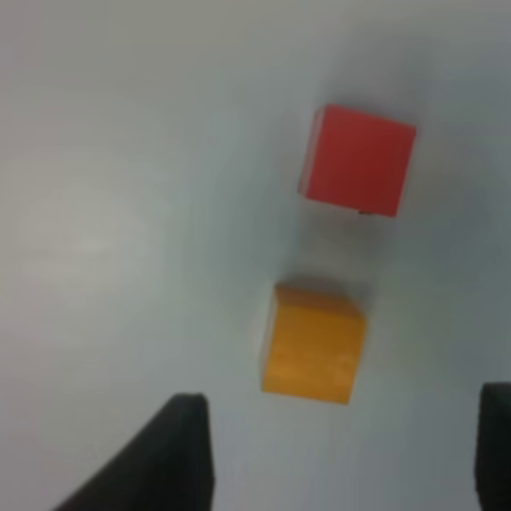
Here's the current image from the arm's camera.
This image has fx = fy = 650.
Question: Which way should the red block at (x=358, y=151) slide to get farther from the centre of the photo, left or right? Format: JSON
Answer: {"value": "right"}

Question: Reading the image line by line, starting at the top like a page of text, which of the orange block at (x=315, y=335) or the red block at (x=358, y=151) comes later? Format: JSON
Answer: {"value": "the orange block"}

